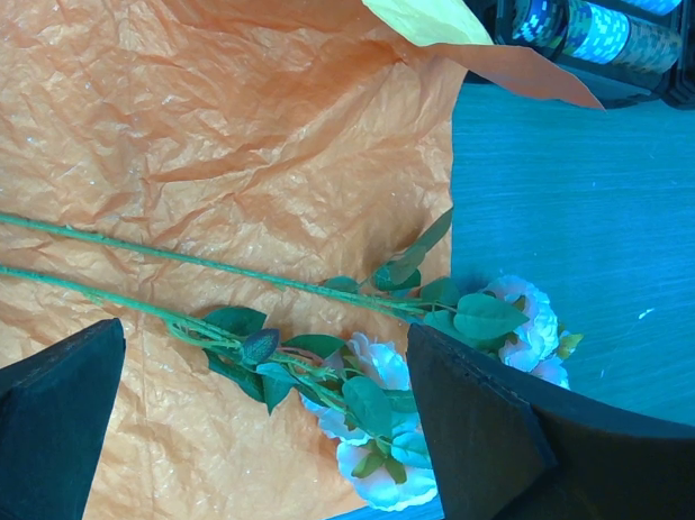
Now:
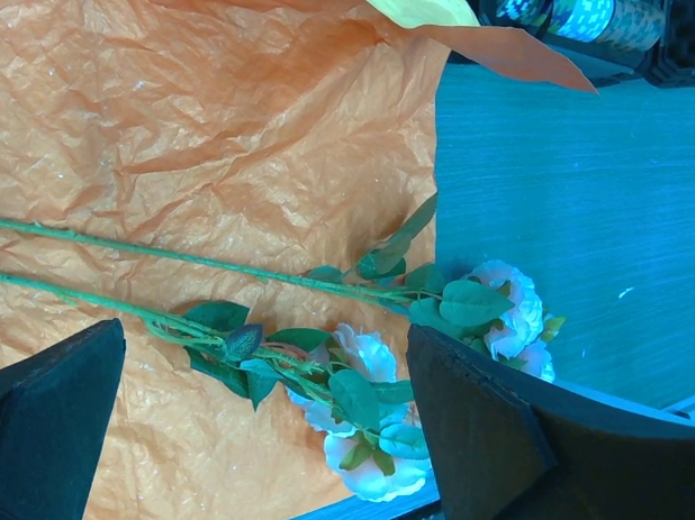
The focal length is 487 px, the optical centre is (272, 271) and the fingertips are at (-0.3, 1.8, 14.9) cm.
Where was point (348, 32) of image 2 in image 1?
[367, 52]
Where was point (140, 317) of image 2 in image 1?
[161, 318]
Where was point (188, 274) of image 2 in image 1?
[208, 279]
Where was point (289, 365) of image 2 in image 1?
[304, 371]
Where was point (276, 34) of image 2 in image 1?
[298, 53]
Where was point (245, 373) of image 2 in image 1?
[261, 377]
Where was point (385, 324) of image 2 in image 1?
[399, 334]
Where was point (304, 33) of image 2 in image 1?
[325, 52]
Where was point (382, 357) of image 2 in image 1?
[396, 366]
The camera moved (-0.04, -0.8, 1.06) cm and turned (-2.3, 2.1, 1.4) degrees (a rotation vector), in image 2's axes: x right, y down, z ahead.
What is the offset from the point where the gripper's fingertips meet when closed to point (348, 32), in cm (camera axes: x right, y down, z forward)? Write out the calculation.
In image 1: (367, 52)
Lens distortion: small
Corrected for the turn = (367, 52) rotated by (2.3, -2.1, -1.4) degrees = (345, 27)
Disparity in y = 27 - 32 = -5 px, too small to triangulate
Estimated depth ~ 31.7 cm
Right of the camera ~ 5.0 cm
Down from the camera ~ -15.7 cm
From the fingertips = (right, down, depth) - fingertips = (5.0, -15.7, 31.7) - (-0.3, 1.8, 14.9) = (5.3, -17.5, 16.8) cm
Is that point where the fingertips would close? no
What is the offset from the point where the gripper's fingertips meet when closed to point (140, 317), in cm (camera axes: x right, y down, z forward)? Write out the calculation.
In image 1: (161, 318)
Lens distortion: small
Corrected for the turn = (161, 318) rotated by (2.3, -2.1, -1.4) degrees = (143, 302)
Disparity in y = 302 - 317 = -15 px
Pixels from centre = 302 - 271 = 31 px
Depth = (focal length * move down - pixels from centre * move ahead) / disparity = (487 * (-0.8) - 31 * 1.06) / (-15) = (-389.6 - 32.86) / (-15) = -422.46 / (-15) = 28.2 cm
Right of the camera = (x - centre x) * depth / focal length = (140 - 272) * 28.2 / 487 = -7.6 cm
Down from the camera = (y - centre y) * depth / focal length = (317 - 271) * 28.2 / 487 = 2.7 cm
From the fingertips = (right, down, depth) - fingertips = (-7.6, 2.7, 28.2) - (-0.3, 1.8, 14.9) = (-7.3, 0.9, 13.3) cm
Is that point where the fingertips would close? no
